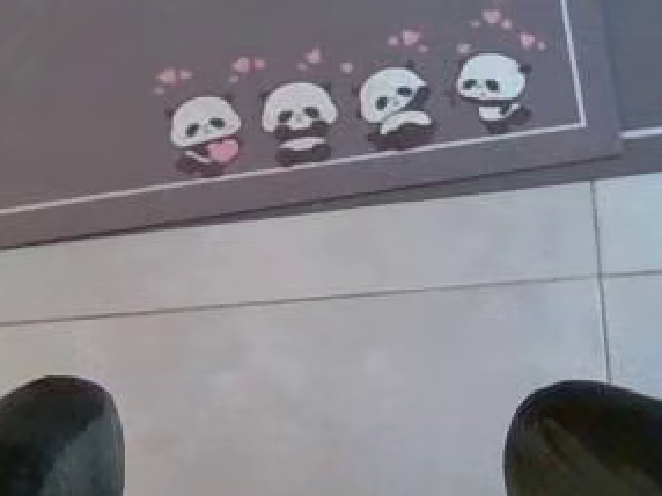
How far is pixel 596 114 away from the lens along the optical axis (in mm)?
654

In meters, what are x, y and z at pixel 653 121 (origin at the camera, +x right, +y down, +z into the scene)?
(0.215, -0.083, 0.658)

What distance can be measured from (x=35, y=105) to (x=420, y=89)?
258mm

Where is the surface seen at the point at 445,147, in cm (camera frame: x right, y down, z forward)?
(7.5, -6.6, 64.4)

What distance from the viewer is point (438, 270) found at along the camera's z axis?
0.638m

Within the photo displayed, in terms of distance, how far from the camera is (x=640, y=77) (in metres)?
0.660

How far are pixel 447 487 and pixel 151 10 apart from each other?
0.377m

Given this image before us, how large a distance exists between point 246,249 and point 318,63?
0.132 metres

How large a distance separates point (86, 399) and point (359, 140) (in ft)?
1.830

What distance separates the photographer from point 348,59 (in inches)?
25.42

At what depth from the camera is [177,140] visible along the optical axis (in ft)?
2.082

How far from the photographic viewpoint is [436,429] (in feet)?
2.052

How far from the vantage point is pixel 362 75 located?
2.116ft

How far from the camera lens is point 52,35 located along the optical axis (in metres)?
0.639

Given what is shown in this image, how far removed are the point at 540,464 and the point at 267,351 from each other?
1.754 ft

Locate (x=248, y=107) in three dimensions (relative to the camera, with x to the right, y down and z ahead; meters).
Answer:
(-0.056, -0.093, 0.639)

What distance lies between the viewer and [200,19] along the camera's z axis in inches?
25.37

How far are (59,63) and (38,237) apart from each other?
11.8cm
